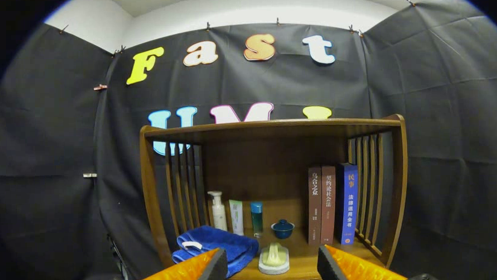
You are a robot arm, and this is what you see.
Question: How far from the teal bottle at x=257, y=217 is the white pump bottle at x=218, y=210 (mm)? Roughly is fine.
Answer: Around 135 millimetres

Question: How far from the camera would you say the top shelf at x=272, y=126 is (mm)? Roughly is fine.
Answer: Around 381 millimetres

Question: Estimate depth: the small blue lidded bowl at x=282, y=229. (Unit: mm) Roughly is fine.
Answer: Around 547 millimetres

